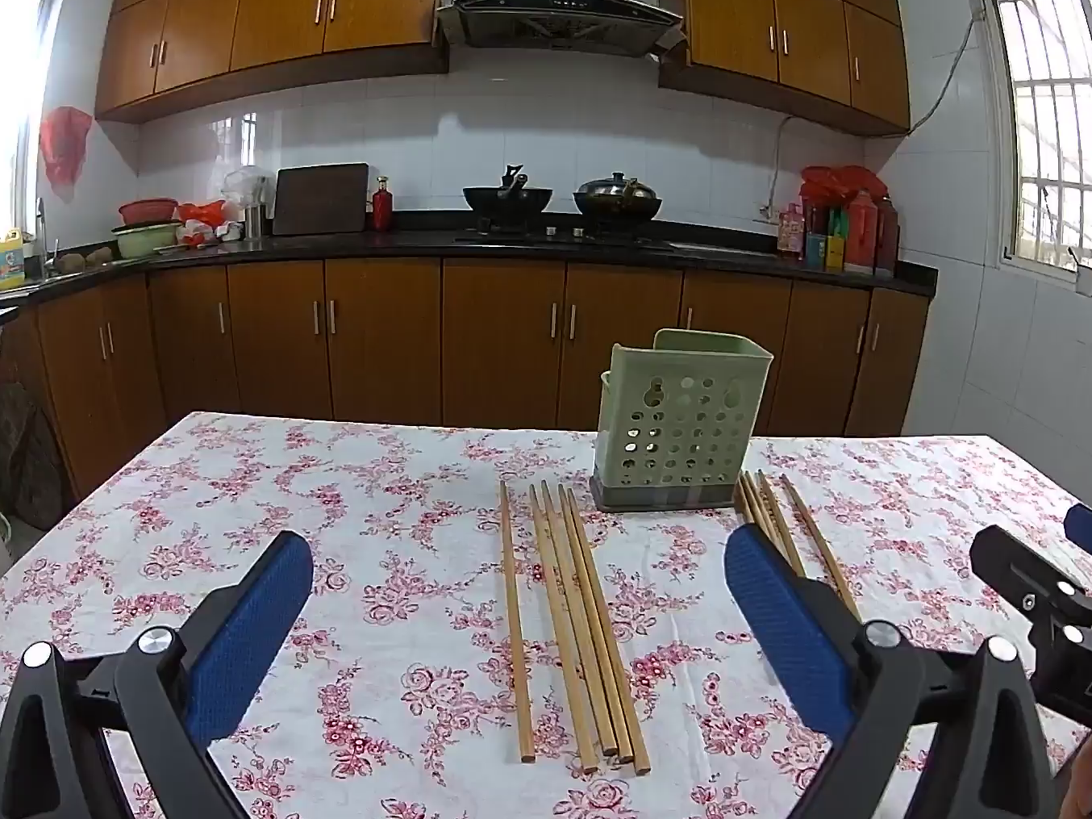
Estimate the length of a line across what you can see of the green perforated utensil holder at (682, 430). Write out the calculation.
Real size ≈ 15.7 cm
Edge pixels: (671, 509), (692, 331)
Size in pixels = √((692 - 671)² + (509 - 331)²) = 179 px
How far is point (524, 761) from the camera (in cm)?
19.1
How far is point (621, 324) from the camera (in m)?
1.557
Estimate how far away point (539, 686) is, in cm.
24.0
